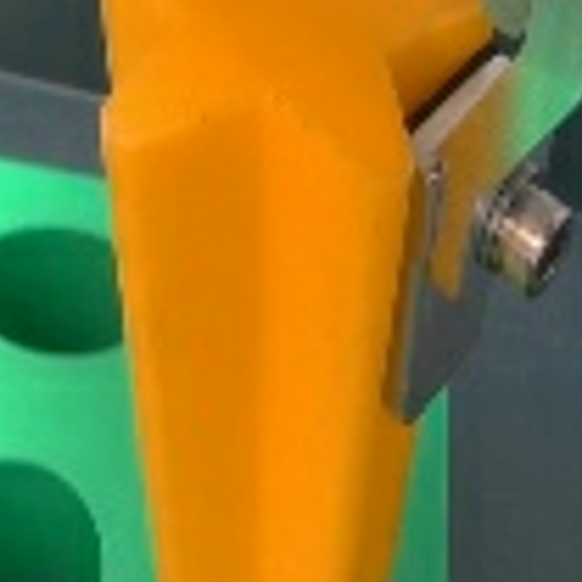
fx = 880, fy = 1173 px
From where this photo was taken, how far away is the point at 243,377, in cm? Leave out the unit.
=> 13.2
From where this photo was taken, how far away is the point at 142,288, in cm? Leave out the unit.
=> 11.5
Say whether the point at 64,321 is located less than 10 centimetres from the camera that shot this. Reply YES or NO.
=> NO
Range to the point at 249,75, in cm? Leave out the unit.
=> 11.0
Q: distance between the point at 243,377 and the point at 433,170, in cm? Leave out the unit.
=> 4.0
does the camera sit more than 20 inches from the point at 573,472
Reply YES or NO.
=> NO
